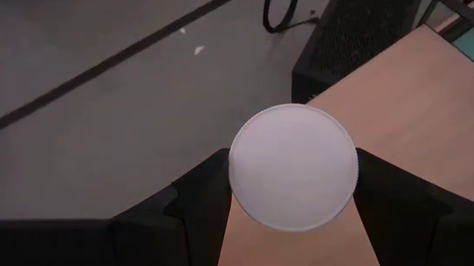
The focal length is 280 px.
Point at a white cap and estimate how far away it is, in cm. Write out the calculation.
Position in the image: (293, 154)
Edges: (293, 104), (293, 231)
Span in pixels = 231 - 104 = 127 px
Actual span: about 4.4 cm
Distance from the camera = focal length * actual span / span in pixels = 280 * 4.4 / 127 = 9.7 cm
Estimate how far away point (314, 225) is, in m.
0.09
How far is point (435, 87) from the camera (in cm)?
21.2
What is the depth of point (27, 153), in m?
1.33
